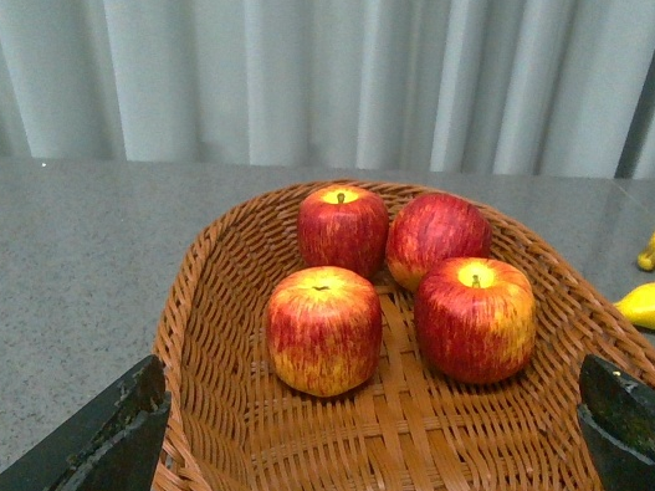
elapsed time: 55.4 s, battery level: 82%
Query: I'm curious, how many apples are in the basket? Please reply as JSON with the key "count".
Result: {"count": 4}
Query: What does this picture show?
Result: It shows a gripper's view of a woven basket with several red and yellow apples in it, set on a grey surface in front of a pale curtain.
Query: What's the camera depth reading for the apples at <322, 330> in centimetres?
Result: 25 centimetres.
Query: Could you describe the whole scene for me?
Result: A brown woven basket holding red and yellow apples sits on a speckled grey surface, with a pale curtain hanging behind it. Part of something yellow shows at the right edge, and dark gripper fingers reach in from both lower sides.
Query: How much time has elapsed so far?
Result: The elapsed time is 55.4 s.
